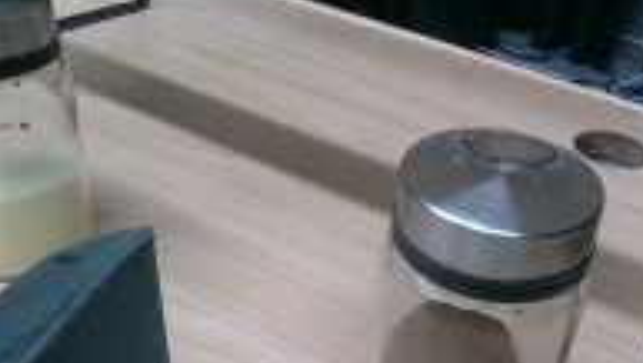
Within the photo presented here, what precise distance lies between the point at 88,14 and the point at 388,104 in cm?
24.4

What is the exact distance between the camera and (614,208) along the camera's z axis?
36.7cm

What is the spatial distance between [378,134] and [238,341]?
182 mm

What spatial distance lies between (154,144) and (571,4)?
2105 mm

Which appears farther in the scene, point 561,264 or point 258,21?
point 258,21

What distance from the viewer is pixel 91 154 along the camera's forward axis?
39.8 cm

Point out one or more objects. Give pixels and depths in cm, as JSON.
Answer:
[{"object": "brown spice jar", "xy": [491, 314], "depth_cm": 17.8}]

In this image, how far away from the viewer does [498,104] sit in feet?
1.534

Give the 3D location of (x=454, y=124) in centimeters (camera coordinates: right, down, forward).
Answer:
(8.2, -3.5, 43.9)

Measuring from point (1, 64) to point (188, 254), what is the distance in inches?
4.28

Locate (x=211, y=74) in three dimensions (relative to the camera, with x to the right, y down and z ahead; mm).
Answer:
(-69, -69, 490)

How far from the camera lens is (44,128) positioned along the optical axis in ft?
0.905

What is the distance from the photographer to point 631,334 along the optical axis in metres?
0.286

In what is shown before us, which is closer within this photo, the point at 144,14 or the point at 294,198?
the point at 294,198

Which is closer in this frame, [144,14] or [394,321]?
[394,321]

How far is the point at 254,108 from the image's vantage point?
17.76 inches

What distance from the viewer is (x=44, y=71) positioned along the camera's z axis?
0.269 metres

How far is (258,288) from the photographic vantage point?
0.308 m
